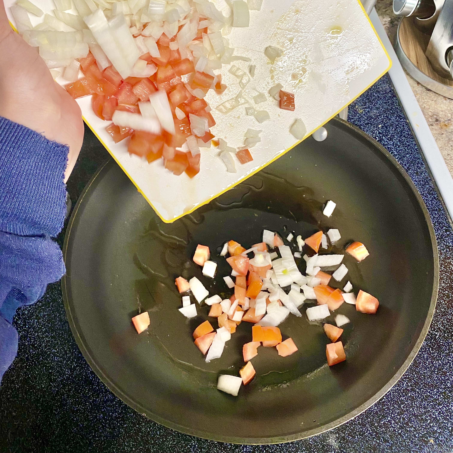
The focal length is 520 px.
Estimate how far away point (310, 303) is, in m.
0.416
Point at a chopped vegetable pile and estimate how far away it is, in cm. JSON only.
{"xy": [270, 297], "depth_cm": 41.0}
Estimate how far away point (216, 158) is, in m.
0.409
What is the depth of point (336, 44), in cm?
38.5
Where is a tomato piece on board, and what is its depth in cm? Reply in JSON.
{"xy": [79, 88], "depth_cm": 36.6}
